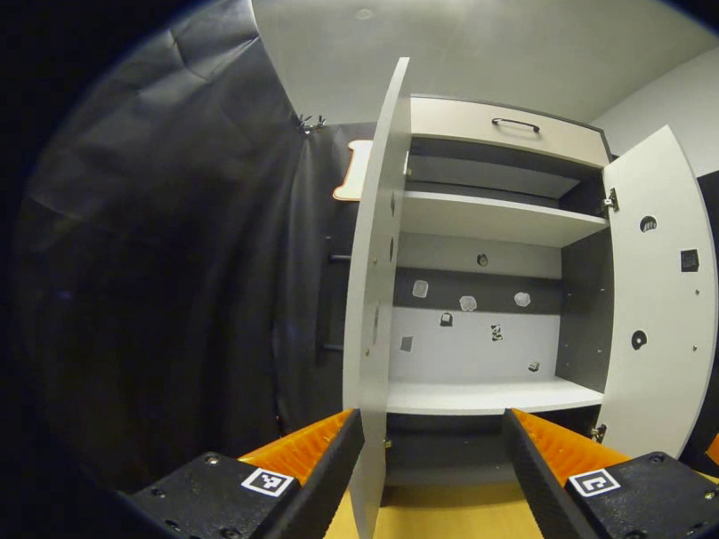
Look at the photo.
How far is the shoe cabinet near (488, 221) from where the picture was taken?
56.1 cm.
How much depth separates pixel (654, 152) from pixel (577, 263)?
30.3 cm.
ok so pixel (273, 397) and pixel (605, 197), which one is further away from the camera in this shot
Pixel (273, 397).
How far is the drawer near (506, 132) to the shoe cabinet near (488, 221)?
22.7 cm.
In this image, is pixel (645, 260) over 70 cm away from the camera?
No.
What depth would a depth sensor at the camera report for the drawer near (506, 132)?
43.3 cm.
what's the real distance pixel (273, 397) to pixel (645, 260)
111.2 cm.
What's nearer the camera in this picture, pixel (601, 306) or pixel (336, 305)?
Pixel (601, 306).
